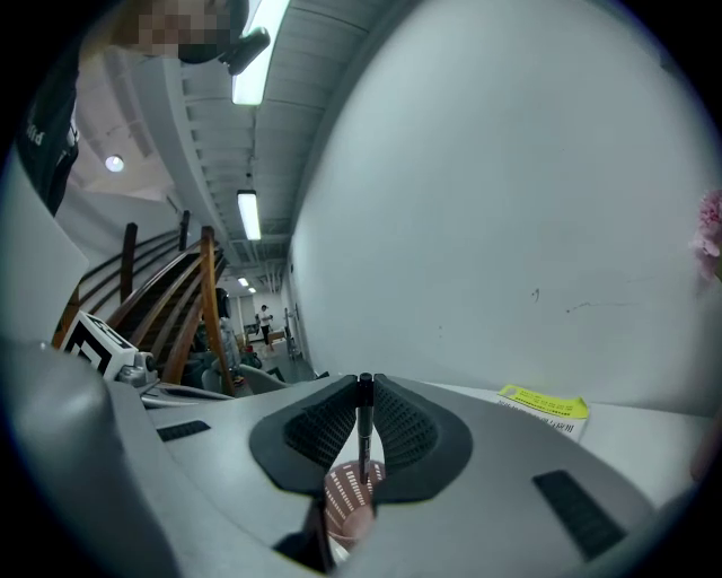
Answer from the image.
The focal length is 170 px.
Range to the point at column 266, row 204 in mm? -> Around 2189 mm
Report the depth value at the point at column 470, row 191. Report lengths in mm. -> Around 316 mm
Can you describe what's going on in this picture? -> A fisheye view looks out over a gray gripper whose dark, textured fingers hold a slim black item above a pinkish container with holes in its sides. A large pale wall fills the right side, with a yellow-topped item lying on the white surface below it. On the left are a wooden-railed staircase and part of a person up close, while another person stands far off under long ceiling lights.
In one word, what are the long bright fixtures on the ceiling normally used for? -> Lighting
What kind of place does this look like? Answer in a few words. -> An indoor room or workspace
